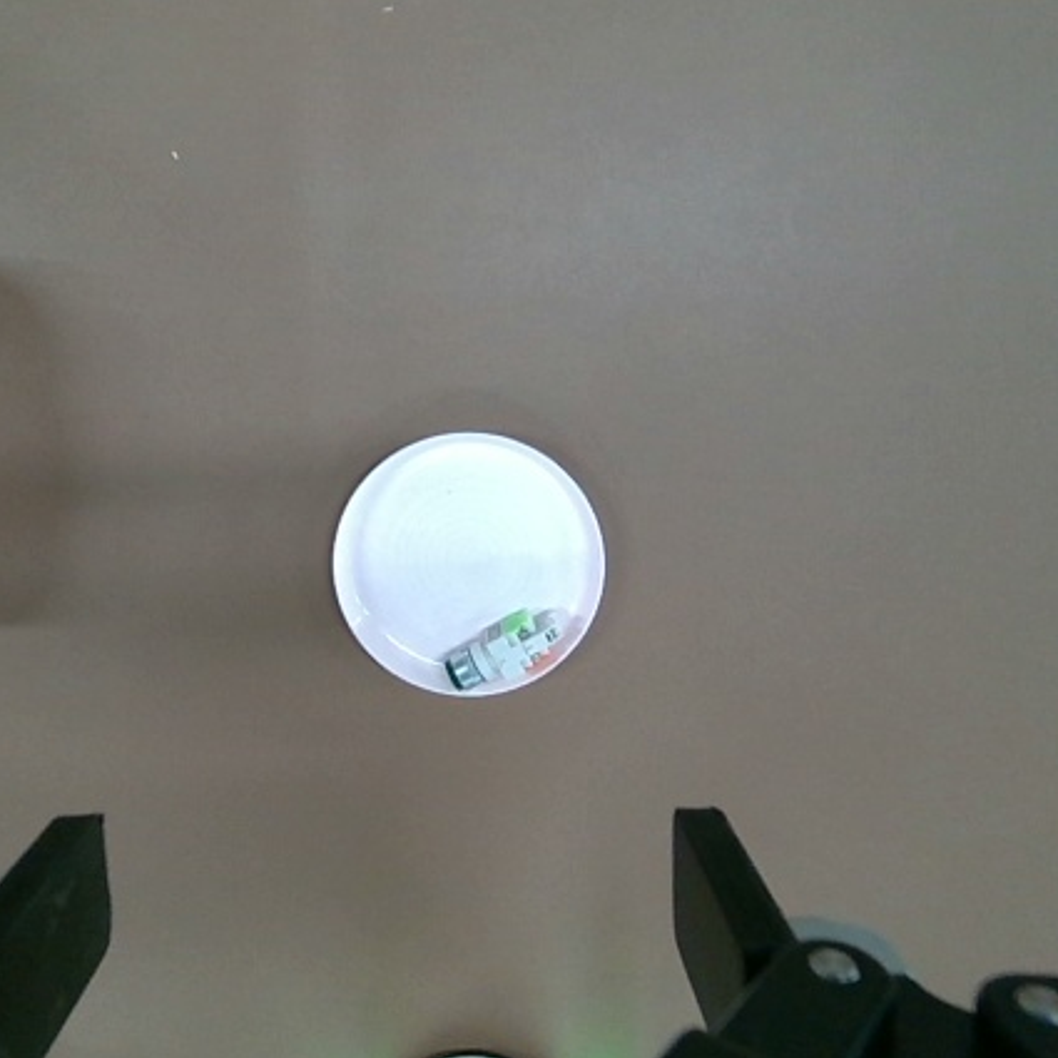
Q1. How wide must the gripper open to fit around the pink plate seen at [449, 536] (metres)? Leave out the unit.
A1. 0.187

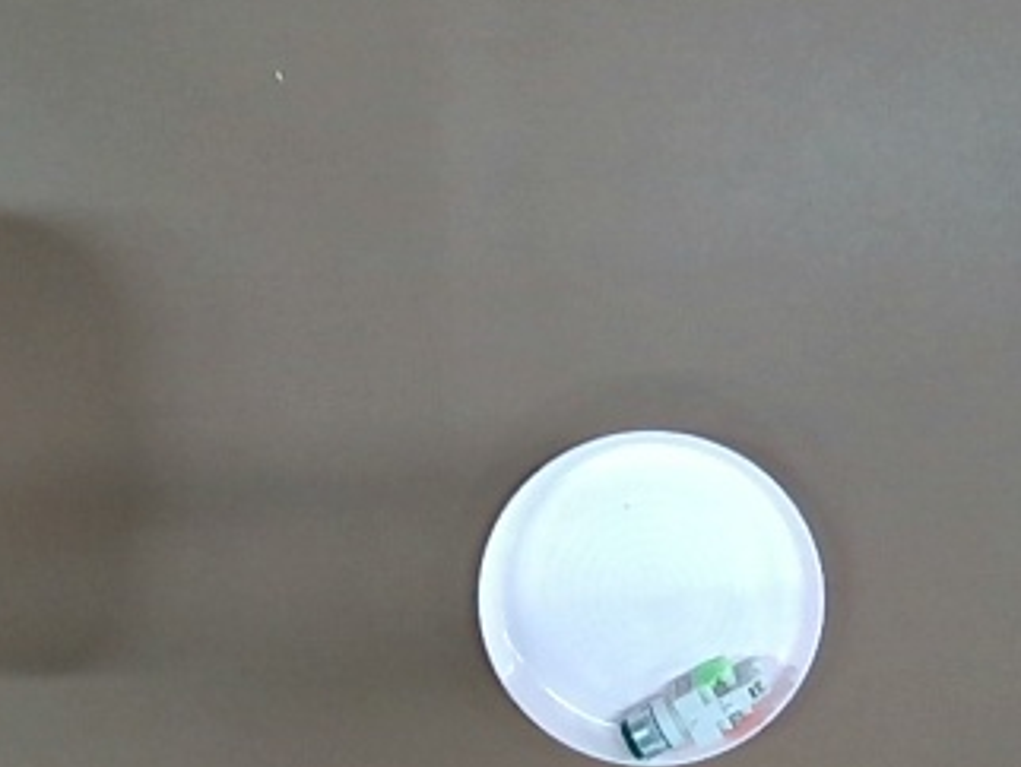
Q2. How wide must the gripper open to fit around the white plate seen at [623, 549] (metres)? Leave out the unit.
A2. 0.184

